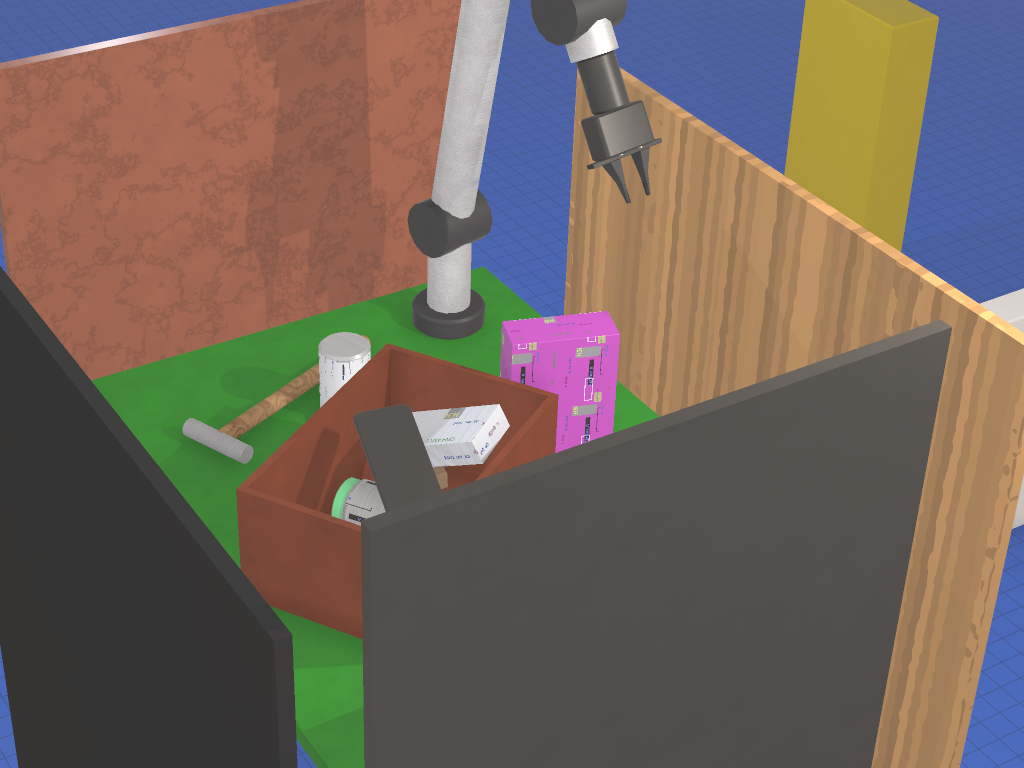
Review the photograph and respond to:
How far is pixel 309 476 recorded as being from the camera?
8.484 ft

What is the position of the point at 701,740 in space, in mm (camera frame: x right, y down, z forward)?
(234, 440, 2440)

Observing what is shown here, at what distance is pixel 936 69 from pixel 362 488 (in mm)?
3828

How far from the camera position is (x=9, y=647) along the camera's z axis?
3036mm

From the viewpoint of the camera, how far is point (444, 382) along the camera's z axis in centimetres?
269.2

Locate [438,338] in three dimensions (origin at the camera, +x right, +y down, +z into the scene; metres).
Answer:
(-0.113, -0.070, 3.045)

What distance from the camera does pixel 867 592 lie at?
2477 mm

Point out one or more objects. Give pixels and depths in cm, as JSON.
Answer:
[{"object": "hammer", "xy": [250, 419], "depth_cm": 281.3}]

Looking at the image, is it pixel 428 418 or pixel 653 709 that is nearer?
pixel 653 709

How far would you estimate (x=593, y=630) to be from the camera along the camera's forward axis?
7.270 feet

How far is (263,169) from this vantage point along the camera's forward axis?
9.811ft

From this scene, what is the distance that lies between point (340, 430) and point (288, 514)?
0.809 feet

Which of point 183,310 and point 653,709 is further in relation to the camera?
point 183,310

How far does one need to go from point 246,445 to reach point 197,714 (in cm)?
57.7

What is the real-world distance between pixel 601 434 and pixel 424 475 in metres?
0.324

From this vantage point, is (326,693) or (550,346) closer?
(326,693)

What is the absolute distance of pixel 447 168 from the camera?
2892mm

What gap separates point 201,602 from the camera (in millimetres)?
2121
